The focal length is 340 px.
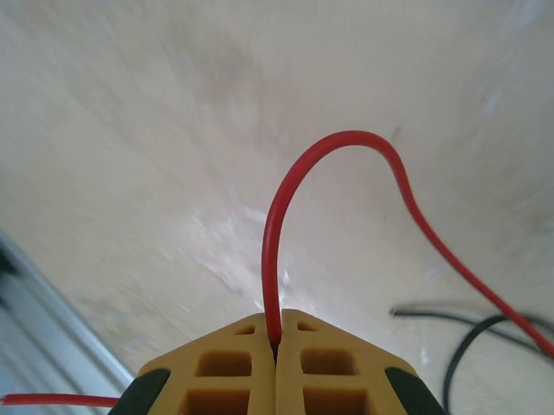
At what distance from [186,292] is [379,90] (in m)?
0.17

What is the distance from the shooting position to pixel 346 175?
0.609 feet

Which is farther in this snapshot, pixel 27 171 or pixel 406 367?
pixel 27 171

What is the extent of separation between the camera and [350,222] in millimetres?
186

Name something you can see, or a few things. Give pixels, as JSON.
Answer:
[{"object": "black cable", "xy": [450, 367]}, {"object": "red cable", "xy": [346, 135]}]

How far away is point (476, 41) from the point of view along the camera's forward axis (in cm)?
16.5

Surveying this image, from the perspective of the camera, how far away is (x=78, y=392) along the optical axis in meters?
0.25

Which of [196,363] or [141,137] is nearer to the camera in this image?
[196,363]

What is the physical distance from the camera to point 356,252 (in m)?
0.18

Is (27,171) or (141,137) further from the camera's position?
(27,171)

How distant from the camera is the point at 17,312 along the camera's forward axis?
26.5 centimetres

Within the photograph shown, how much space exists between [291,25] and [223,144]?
0.257 feet

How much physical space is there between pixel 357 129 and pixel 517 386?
0.489 ft

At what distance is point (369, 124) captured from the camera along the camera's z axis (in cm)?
18.1

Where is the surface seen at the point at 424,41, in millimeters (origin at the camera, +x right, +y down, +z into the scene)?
(76, -84, 172)

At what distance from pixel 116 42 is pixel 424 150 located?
0.686 feet

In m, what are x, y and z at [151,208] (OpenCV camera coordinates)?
(-0.081, 0.002, 0.224)

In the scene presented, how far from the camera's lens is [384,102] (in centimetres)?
17.9
